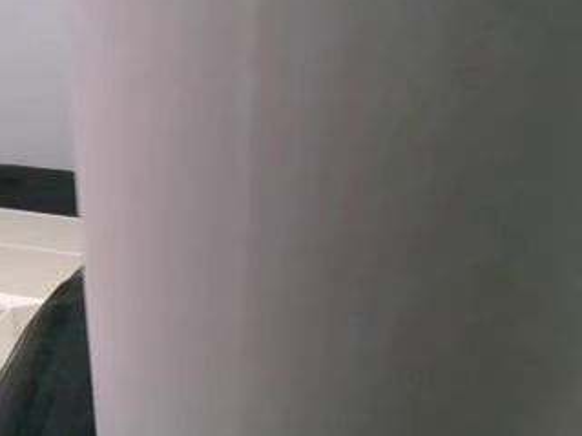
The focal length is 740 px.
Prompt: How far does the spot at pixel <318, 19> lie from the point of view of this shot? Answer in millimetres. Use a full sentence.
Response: Relative to the camera, the spot at pixel <318, 19> sits at a depth of 47 millimetres.

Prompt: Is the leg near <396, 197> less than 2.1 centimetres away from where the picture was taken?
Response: no

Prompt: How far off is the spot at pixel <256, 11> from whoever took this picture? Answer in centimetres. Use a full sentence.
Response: The distance between the lens and the spot at pixel <256, 11> is 4.7 centimetres.

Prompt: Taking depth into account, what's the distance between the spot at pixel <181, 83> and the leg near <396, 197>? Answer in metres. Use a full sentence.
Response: The estimated distance from the leg near <396, 197> to the spot at pixel <181, 83> is 0.017 metres.

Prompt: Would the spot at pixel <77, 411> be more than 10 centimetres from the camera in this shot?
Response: no

